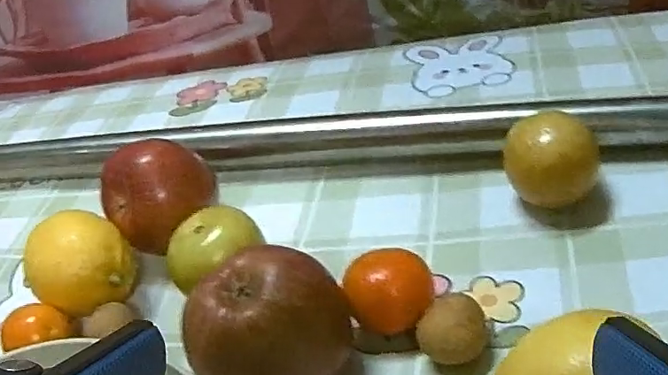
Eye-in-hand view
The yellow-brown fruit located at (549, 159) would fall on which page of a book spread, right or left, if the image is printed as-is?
Right
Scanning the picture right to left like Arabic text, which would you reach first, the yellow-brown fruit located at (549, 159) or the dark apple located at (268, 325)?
The yellow-brown fruit
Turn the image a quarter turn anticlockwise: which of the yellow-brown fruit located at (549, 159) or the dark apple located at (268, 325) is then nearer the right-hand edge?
The dark apple
